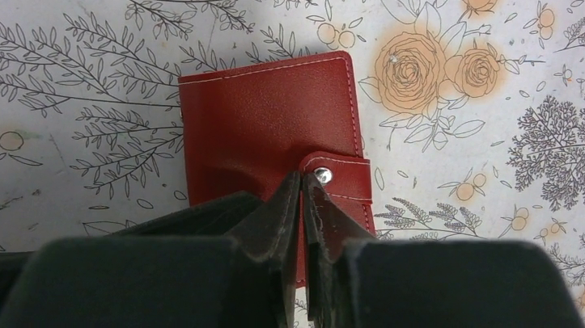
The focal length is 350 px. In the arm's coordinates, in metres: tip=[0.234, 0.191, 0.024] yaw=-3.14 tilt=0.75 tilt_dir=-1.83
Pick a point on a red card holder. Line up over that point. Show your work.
Red card holder: at (272, 114)
Spot straight below the gripper: (290, 168)
Gap right in the image ≈ -0.010 m
Gap up in the image ≈ 0.028 m
Image right, in the arm's axes = (cos(yaw), sin(yaw)) = (cos(-3.14), sin(-3.14)) = (-1.000, -0.002)
Image up, in the arm's axes = (-sin(yaw), cos(yaw)) = (0.002, -1.000)
Move = gap right × image right + gap up × image up = -0.010 × (-1.000, -0.002) + 0.028 × (0.002, -1.000) = (0.010, -0.028) m
Goal = tip + move = (0.234, 0.191) + (0.010, -0.028) = (0.244, 0.163) m
Distance to move = √(0.010² + (-0.028)²) = 0.030 m
Lined up before the move (within 0.02 m)? 0.030 ≥ 0.02, so no
